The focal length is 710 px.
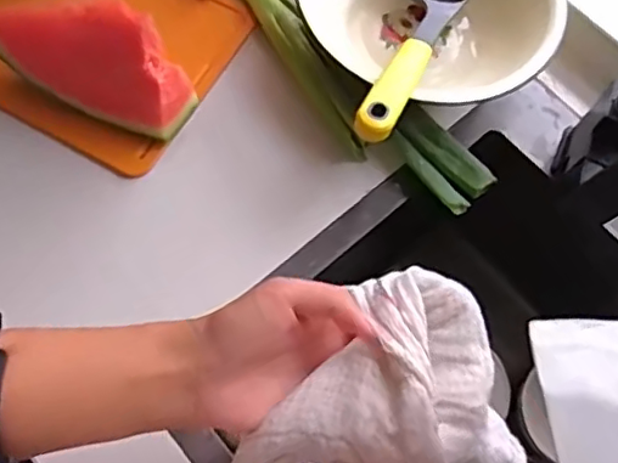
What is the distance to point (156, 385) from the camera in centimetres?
37.0

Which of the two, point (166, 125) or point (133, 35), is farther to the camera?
point (166, 125)

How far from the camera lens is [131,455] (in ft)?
1.799

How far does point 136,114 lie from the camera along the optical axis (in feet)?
1.910

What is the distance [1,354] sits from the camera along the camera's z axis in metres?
0.350

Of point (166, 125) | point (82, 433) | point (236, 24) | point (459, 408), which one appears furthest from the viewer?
point (236, 24)

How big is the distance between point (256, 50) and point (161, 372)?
0.360 m

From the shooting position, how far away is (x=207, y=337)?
14.94 inches

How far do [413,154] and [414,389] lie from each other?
0.276m

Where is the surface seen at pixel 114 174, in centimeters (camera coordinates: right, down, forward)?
(-16.7, -5.0, 60.2)

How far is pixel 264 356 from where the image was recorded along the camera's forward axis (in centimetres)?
38.5

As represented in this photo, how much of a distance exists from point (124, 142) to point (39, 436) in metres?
0.304

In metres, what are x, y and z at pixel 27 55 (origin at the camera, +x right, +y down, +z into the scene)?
(-0.234, -0.147, 0.572)

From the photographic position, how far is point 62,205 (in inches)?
24.30

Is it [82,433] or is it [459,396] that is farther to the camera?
[459,396]

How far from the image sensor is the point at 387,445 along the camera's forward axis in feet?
1.229

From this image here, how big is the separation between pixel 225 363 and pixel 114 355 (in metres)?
0.058

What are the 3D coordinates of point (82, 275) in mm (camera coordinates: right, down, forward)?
(-194, 37, 603)

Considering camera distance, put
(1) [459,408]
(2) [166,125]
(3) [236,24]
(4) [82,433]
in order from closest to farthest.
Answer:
(4) [82,433] < (1) [459,408] < (2) [166,125] < (3) [236,24]

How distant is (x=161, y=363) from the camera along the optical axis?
1.221ft

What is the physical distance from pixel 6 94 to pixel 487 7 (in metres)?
0.461

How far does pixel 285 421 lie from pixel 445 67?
0.409 meters

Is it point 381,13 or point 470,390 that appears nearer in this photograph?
point 470,390
